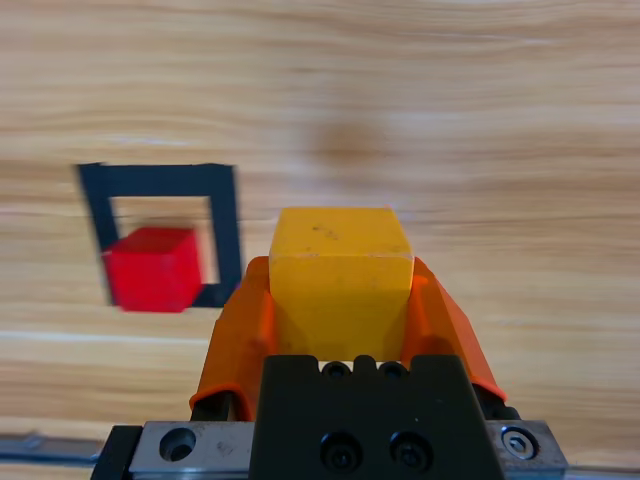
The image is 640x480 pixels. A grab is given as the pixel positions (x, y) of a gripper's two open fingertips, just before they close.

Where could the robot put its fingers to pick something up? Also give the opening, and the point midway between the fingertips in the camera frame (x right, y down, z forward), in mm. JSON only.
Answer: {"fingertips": [[149, 200], [180, 314]], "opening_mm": 81, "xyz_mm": [-99, 8, 252]}

